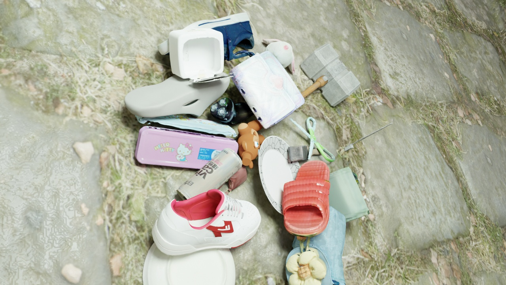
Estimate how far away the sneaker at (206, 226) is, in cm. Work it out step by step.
Opposite edges: (151, 230), (260, 215)
Actual size parallel to the image plane ≈ 20.4 cm
Size in the image = √((260 - 151)² + (230 - 215)²) = 110 px
Focal length ≈ 360 px
Depth = focal length · actual size / size in the image = 360 · 20.4 / 110 = 66.8 cm
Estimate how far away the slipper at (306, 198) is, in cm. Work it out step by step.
Opposite edges: (308, 161), (306, 237)
Actual size parallel to the image plane ≈ 16.7 cm
Size in the image = √((308 - 306)² + (237 - 161)²) = 76 px
Depth = focal length · actual size / size in the image = 360 · 16.7 / 76 = 79.1 cm
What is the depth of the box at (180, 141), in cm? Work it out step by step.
Opposite edges: (137, 139), (237, 148)
Actual size parallel to the image plane ≈ 21.3 cm
Size in the image = √((237 - 137)² + (148 - 139)²) = 100 px
Depth = focal length · actual size / size in the image = 360 · 21.3 / 100 = 76.7 cm
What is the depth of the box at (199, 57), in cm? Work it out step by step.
Opposite edges: (169, 53), (224, 53)
Actual size parallel to the image plane ≈ 11.3 cm
Size in the image = 224 - 169 = 55 px
Depth = focal length · actual size / size in the image = 360 · 11.3 / 55 = 74.0 cm
